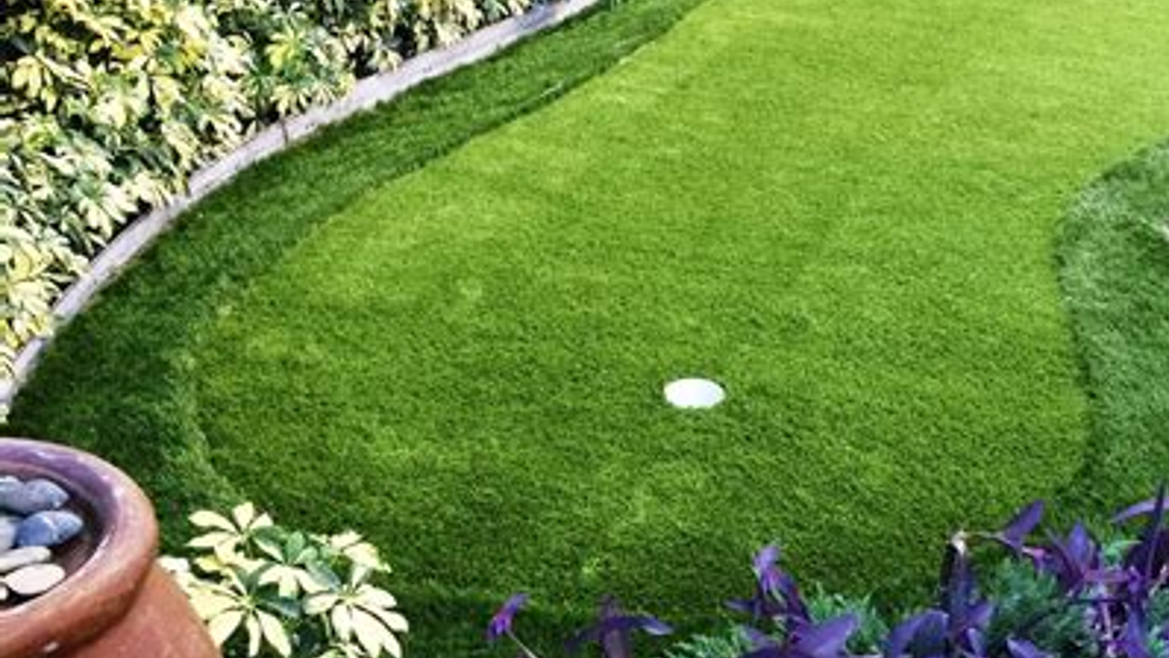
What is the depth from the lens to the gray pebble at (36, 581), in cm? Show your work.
Opposite edges: (0, 590), (64, 568)
Actual size parallel to the image plane ≈ 6.5 cm
Size in pixels = √((64 - 0)² + (590 - 568)²) = 68 px
Focal length ≈ 1520 px
Depth = focal length · actual size / size in pixels = 1520 · 6.5 / 68 = 145.3 cm
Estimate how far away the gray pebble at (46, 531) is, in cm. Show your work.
Opposite edges: (16, 533), (84, 525)
Actual size parallel to the image plane ≈ 7.1 cm
Size in pixels = √((84 - 16)² + (533 - 525)²) = 68 px
Depth = focal length · actual size / size in pixels = 1520 · 7.1 / 68 = 158.7 cm
